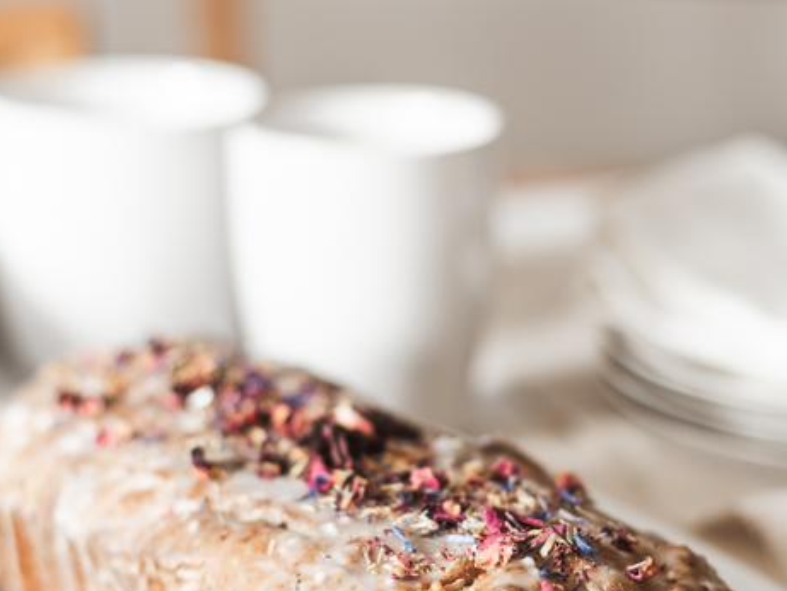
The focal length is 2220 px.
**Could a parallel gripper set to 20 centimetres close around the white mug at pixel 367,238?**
Yes

